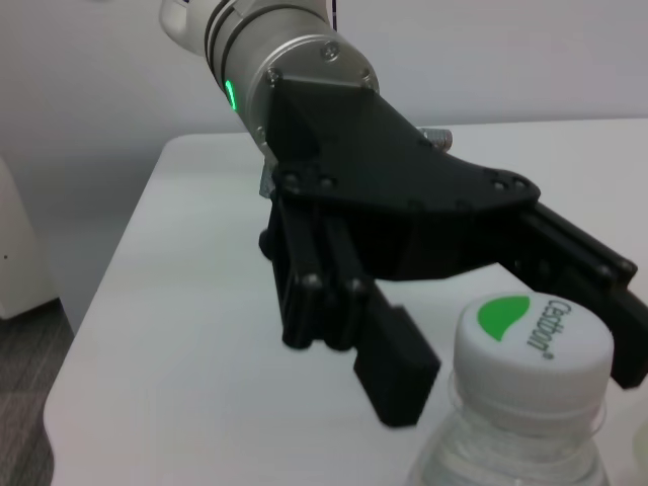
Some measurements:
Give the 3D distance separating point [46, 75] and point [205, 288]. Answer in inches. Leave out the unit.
14.1

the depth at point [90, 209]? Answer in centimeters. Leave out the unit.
78.5

